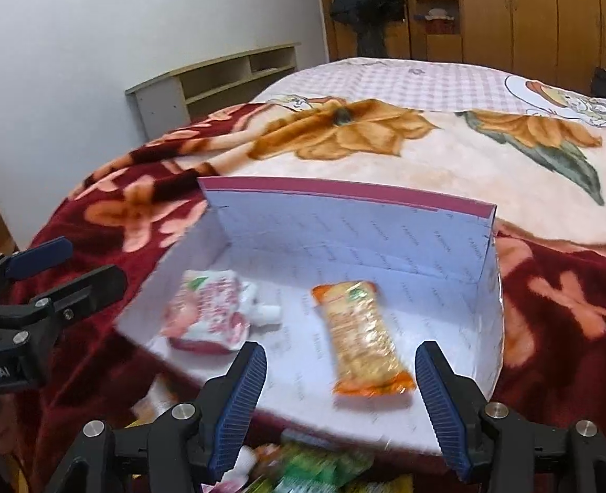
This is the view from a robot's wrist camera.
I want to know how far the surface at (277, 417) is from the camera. That's 16.0 centimetres.
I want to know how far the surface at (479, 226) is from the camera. That's 20.6 centimetres.
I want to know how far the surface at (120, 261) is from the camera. That's 37.7 centimetres.
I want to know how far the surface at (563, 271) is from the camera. That's 23.0 centimetres.
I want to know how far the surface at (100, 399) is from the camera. That's 24.1 centimetres.
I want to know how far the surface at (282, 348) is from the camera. That's 24.7 centimetres.
